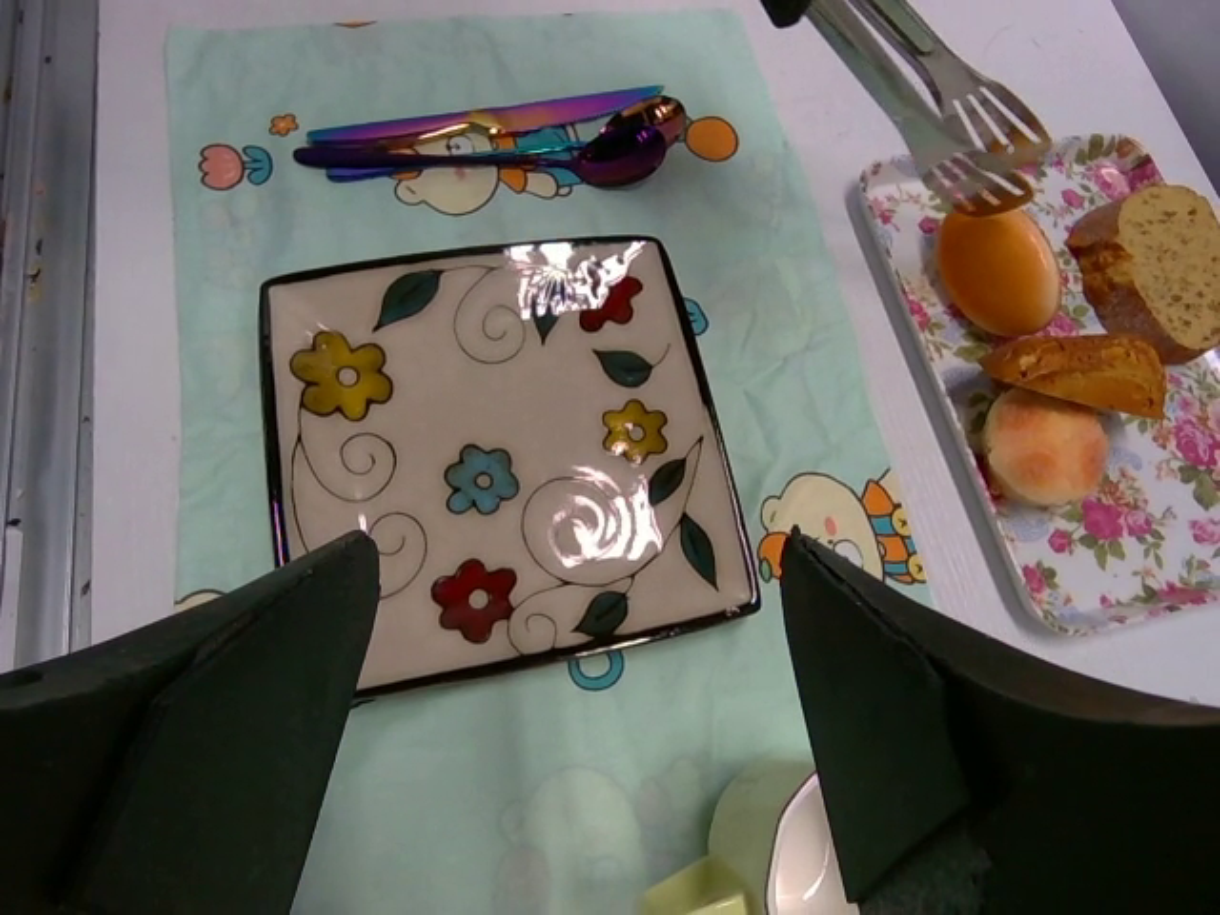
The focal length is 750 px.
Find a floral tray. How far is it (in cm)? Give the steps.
Position in the image: (488, 408)
Endpoints: (271, 496), (711, 413)
Apparent size = sqrt((711 - 271)^2 + (496 - 413)^2) = 448 px
Physical size ≈ 21.3 cm
Depth = focal length * physical size / apparent size = 750 * 21.3 / 448 = 35.7 cm
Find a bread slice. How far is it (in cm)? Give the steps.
Position in the image: (1095, 370)
Endpoints: (992, 351), (1165, 380)
Apparent size = sqrt((1165 - 992)^2 + (380 - 351)^2) = 175 px
Physical size ≈ 9.0 cm
Depth = focal length * physical size / apparent size = 750 * 9.0 / 175 = 38.6 cm
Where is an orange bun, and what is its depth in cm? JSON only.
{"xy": [997, 265], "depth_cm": 40.6}
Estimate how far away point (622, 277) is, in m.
0.40
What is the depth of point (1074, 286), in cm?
45.4
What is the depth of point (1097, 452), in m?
0.38
